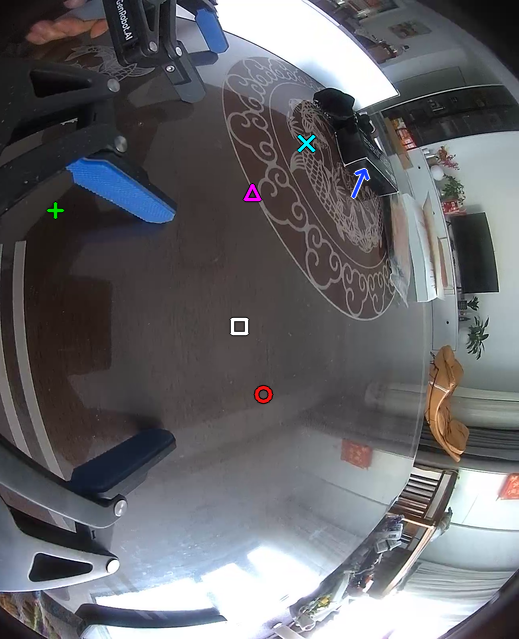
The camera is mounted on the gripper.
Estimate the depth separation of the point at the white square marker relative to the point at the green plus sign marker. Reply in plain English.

The point at the white square marker is farther from the camera than the point at the green plus sign marker by 6.3 cm.

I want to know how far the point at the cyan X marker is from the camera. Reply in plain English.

The camera's distance to the point at the cyan X marker comes out to 19.5 cm.

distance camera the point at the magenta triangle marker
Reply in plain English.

The camera is separated from the point at the magenta triangle marker by 15.4 cm.

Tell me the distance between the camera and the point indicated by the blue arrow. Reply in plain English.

In this image, the depth of the point indicated by the blue arrow is roughly 23.1 cm.

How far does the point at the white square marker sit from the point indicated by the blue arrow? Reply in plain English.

The distance of the point indicated by the blue arrow from the point at the white square marker is about 25.3 cm.

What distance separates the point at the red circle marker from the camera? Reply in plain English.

The depth of the point at the red circle marker is 15.7 cm.

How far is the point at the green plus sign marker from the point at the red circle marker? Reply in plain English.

The real-world distance between the point at the green plus sign marker and the point at the red circle marker is approximately 16.3 cm.

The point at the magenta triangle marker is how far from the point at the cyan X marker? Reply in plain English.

The straight-line distance between the point at the cyan X marker and the point at the magenta triangle marker is 11.4 cm.

